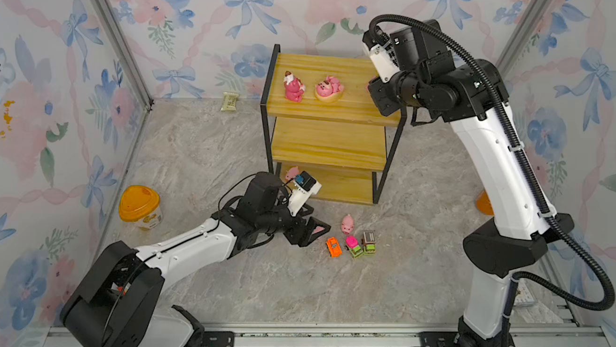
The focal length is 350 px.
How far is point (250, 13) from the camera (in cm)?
101.0
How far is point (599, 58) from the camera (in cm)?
78.5
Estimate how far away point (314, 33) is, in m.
1.06
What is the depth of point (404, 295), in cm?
83.3
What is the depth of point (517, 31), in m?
1.02
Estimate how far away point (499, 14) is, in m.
1.01
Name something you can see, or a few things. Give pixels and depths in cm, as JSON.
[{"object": "pink figure toy", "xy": [295, 89], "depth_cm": 71.7}, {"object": "orange lidded plastic jar", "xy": [139, 205], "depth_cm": 85.3}, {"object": "green pink toy truck", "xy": [351, 242], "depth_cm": 88.0}, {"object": "orange toy car", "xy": [334, 248], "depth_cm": 87.9}]
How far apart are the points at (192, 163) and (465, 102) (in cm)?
82.3
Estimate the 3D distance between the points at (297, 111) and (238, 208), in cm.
23.1
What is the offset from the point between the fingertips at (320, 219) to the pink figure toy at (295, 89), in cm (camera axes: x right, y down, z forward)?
-6.1, -29.1, -11.2
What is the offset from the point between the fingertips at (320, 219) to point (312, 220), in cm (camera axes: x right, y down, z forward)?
-2.3, -1.8, -8.9
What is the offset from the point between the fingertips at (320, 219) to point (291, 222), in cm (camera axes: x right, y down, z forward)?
-6.8, -1.1, -8.2
